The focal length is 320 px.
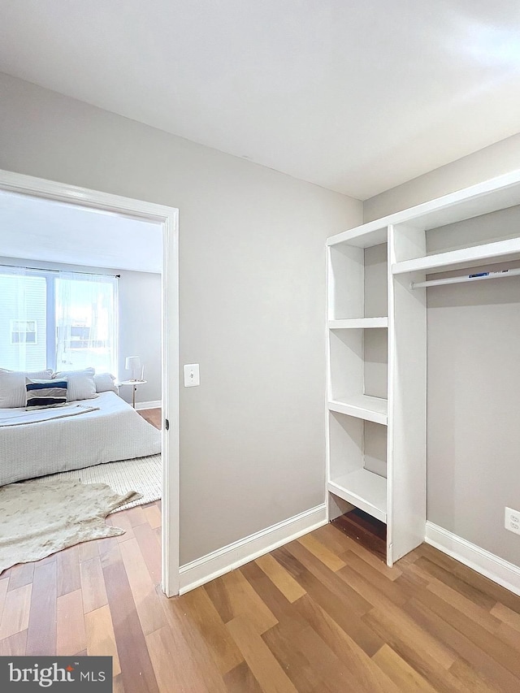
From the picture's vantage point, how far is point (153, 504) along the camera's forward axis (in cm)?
269

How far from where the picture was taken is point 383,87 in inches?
55.1

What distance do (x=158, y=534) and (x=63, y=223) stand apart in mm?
3078

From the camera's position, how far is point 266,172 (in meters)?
2.04

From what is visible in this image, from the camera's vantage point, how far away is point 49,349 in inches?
200

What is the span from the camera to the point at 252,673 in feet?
4.35

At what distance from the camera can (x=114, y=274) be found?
18.2 ft

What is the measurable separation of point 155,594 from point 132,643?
29cm

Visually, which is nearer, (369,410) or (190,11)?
(190,11)

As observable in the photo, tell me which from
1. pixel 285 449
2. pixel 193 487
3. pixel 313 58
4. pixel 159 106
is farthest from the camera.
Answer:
pixel 285 449

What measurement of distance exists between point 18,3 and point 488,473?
298 centimetres

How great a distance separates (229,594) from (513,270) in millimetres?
2280

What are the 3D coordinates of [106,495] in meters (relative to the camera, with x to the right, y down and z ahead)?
(-1.33, 1.30, 2.74)

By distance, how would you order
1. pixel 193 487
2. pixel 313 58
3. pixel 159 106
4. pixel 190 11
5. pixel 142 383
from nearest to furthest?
1. pixel 190 11
2. pixel 313 58
3. pixel 159 106
4. pixel 193 487
5. pixel 142 383

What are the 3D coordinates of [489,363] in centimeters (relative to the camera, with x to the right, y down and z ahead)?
(136, 10, 188)

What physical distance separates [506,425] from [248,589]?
1741 mm

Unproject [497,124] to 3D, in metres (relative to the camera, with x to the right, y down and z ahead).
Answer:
(1.24, -1.16, 1.65)

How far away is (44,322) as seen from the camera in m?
5.06

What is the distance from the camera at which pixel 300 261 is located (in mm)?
2219

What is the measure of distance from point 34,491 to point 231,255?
2724mm

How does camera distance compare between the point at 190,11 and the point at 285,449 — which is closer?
the point at 190,11

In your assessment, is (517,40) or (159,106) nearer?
(517,40)

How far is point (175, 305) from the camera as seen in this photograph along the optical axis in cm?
170
